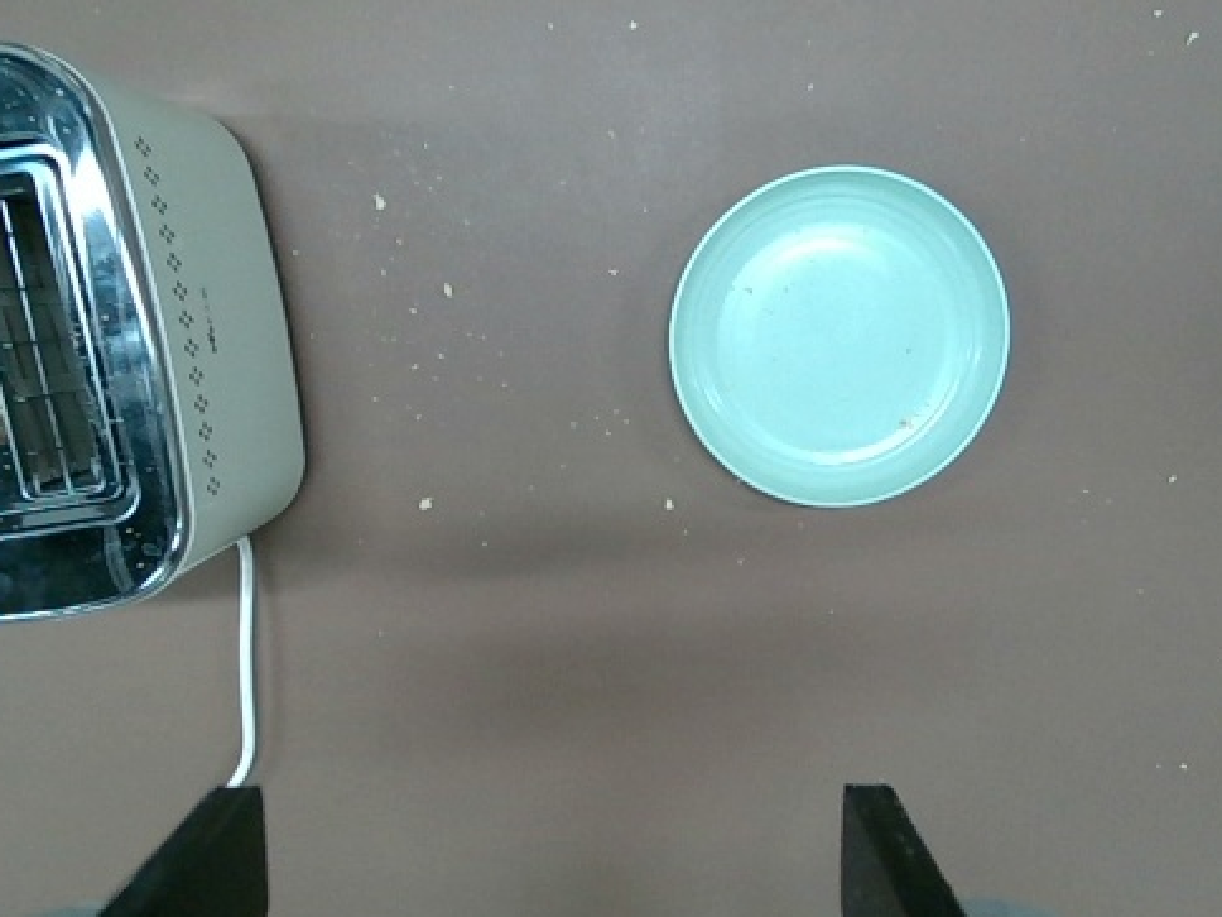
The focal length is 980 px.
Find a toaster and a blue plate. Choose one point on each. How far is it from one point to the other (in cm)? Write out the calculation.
Toaster: at (92, 210), depth ≈ 40.7 cm
Blue plate: at (839, 342), depth ≈ 58.7 cm
Gap in the image plane ≈ 35.5 cm
Depth gap = 58.7 − 40.7 = 18.0 cm
Total distance = √(gap in the image plane² + depth gap²) = √(35.5² + 18.0²) = 39.8 cm
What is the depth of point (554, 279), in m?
0.589
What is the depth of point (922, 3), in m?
0.562
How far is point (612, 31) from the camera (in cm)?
56.7
